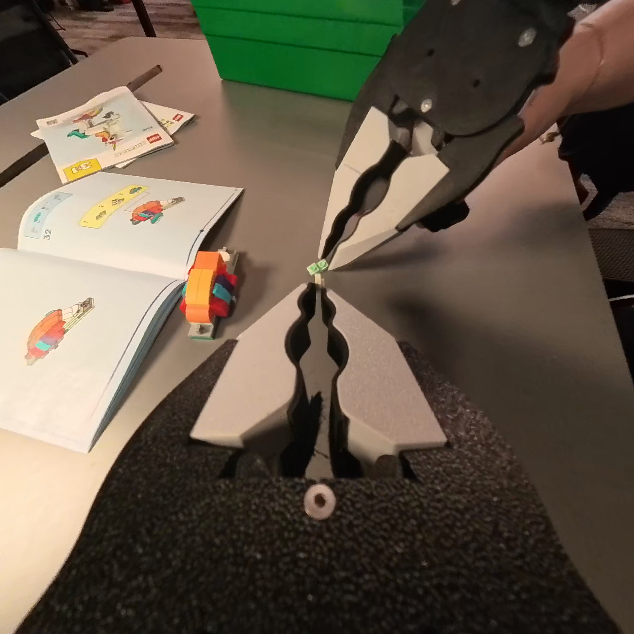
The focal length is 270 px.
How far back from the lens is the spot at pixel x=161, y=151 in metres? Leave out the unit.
0.317
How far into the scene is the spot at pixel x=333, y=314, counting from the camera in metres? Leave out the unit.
0.113
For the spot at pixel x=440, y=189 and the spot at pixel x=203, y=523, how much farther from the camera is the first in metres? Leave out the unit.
0.102
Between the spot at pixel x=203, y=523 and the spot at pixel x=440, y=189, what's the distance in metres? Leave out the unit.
0.173
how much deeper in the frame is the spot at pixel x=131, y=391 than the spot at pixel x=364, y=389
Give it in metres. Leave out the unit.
0.095
